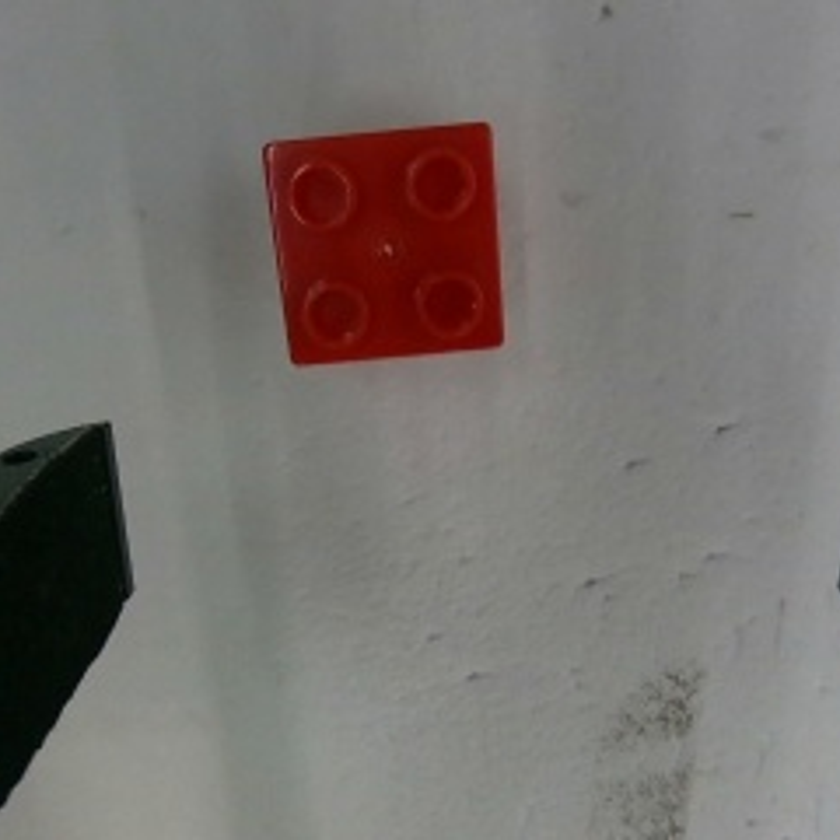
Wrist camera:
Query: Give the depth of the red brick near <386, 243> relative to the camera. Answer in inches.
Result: 4.1 in
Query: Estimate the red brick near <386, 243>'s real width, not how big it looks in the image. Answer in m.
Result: 0.030 m
